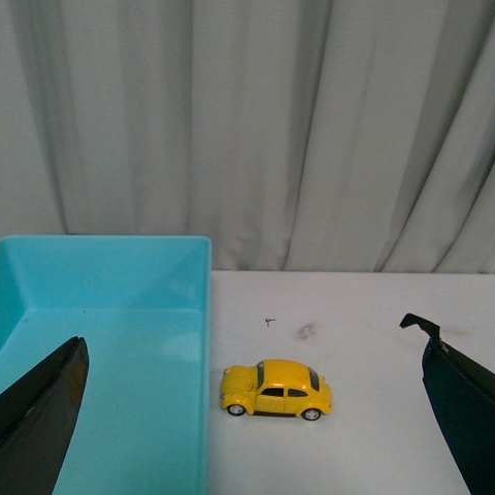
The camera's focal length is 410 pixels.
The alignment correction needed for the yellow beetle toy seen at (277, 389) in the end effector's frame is 5cm right and 22cm down.
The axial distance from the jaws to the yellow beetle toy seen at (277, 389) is 18cm.
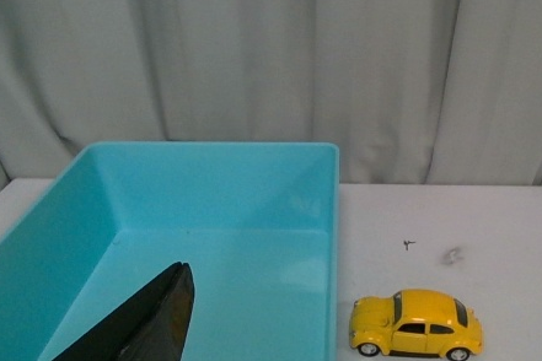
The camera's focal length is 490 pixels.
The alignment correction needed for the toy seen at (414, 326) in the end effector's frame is 5cm right and 22cm down.
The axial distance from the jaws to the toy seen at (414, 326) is 18cm.
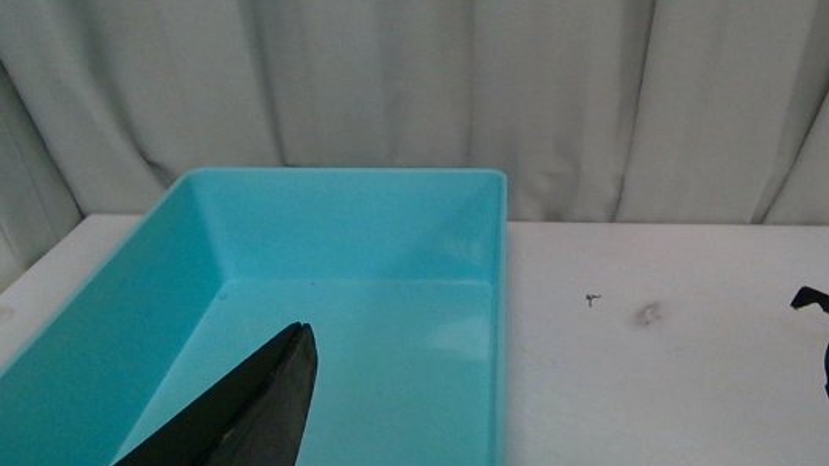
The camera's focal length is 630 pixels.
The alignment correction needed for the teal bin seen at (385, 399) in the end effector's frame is 9cm left and 25cm down.
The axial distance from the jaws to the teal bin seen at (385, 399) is 21cm.
